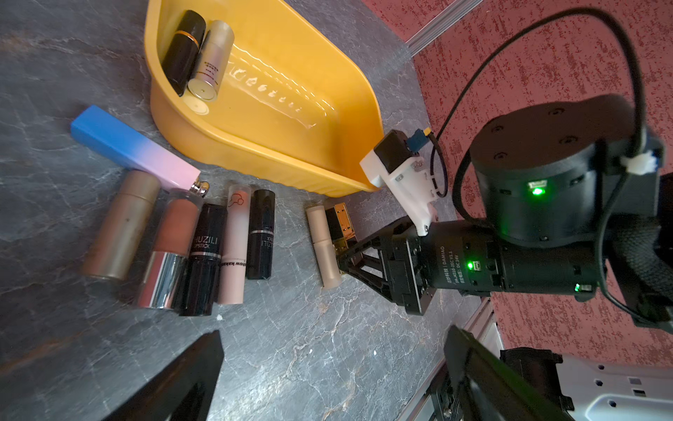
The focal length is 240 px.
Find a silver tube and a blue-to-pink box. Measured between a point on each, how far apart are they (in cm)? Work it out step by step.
Silver tube: pixel (213, 60), depth ≈ 20.7 cm
Blue-to-pink box: pixel (130, 147), depth ≈ 15.5 cm
Offset across the image ≈ 8.9 cm
Depth offset = 20.7 - 15.5 = 5.2 cm
Total distance = sqrt(offset across the image^2 + depth offset^2) = sqrt(8.9^2 + 5.2^2) = 10.3 cm
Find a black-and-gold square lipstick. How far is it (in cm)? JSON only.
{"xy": [340, 224], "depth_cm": 27.3}
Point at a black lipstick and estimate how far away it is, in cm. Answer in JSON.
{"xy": [184, 51], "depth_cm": 19.6}
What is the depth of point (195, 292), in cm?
16.2
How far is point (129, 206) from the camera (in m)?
0.15
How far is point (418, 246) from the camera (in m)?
0.21
